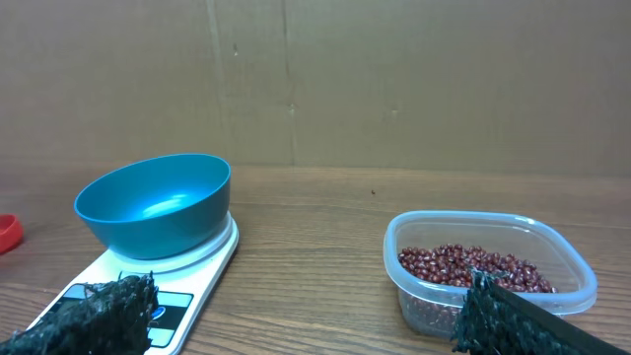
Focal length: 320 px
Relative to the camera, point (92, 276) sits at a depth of 346 millimetres.
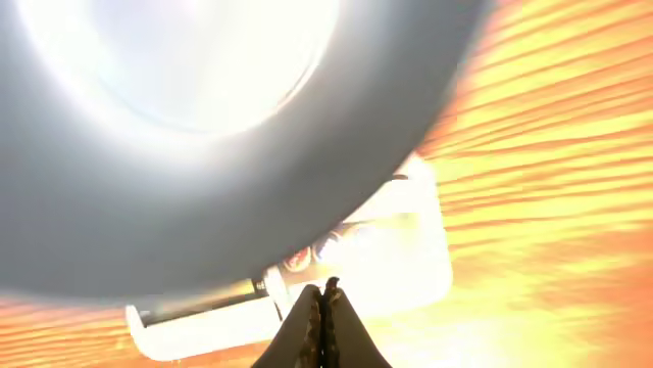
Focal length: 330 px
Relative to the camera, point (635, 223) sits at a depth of 155 millimetres.
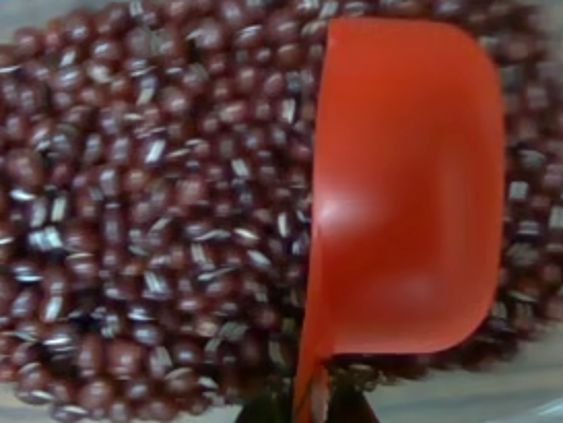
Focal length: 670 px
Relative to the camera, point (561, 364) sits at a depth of 189 millimetres.
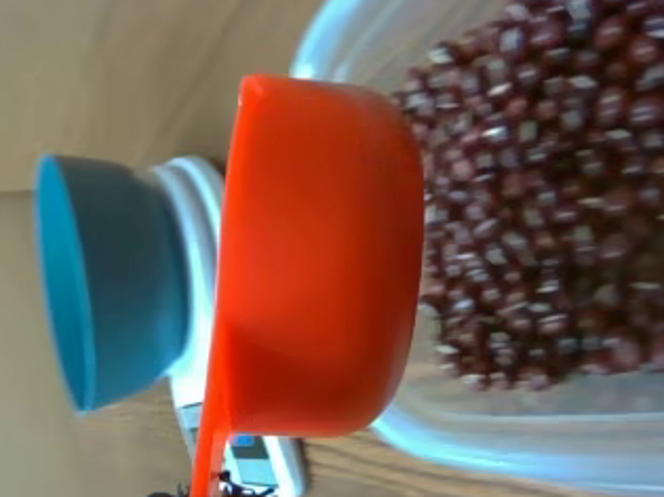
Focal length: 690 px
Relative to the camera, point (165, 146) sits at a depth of 527 millimetres.
